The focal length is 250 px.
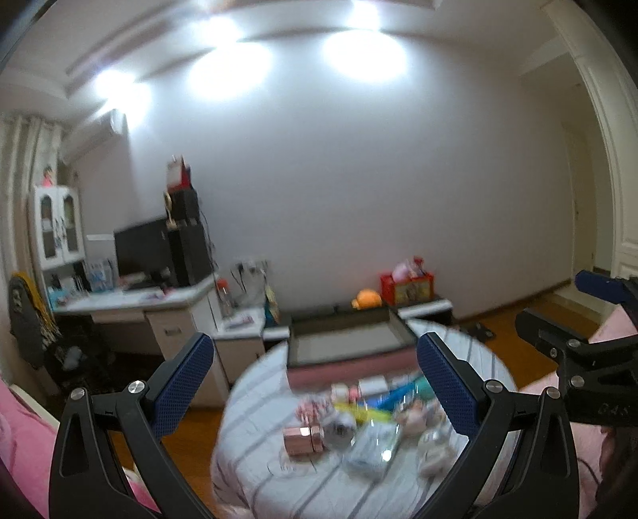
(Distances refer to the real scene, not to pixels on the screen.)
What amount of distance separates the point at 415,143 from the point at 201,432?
2312 mm

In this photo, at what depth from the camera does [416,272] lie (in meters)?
1.568

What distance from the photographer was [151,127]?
1397 mm

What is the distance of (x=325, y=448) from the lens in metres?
0.282

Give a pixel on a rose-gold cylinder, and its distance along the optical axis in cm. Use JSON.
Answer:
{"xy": [302, 440], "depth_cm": 27.3}

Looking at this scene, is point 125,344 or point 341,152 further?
point 125,344

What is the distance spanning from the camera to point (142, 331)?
1.716 m

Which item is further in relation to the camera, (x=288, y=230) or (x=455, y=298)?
(x=455, y=298)

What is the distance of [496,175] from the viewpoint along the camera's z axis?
5.081 ft

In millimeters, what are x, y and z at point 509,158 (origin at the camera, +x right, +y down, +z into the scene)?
(1761, -930, 1516)

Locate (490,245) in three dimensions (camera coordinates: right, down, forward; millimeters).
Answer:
(1484, -145, 1656)

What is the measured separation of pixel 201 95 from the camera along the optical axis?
1.376 metres

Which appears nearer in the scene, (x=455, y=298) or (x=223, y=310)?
(x=223, y=310)

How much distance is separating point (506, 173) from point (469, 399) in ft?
7.742

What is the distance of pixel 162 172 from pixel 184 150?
23.6cm

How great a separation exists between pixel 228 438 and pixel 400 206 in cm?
162.3

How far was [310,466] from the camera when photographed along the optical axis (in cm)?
25.3

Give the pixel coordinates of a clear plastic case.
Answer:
(372,444)

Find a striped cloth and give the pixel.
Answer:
(319,487)

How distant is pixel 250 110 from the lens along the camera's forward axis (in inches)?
56.09
